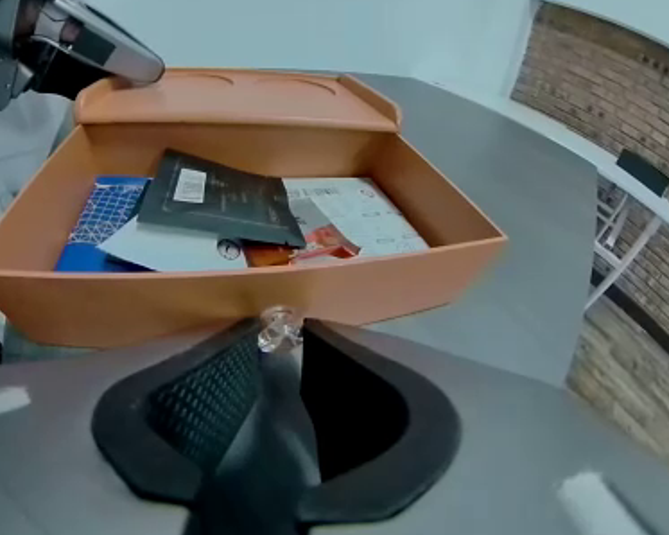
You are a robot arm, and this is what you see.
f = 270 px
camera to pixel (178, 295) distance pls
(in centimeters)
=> 10.1 centimetres
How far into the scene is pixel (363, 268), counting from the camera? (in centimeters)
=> 12.0 centimetres
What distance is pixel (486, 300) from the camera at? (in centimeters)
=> 18.6 centimetres
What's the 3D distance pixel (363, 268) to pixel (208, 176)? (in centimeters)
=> 10.7 centimetres
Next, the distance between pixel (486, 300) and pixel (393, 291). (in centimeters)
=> 9.1 centimetres
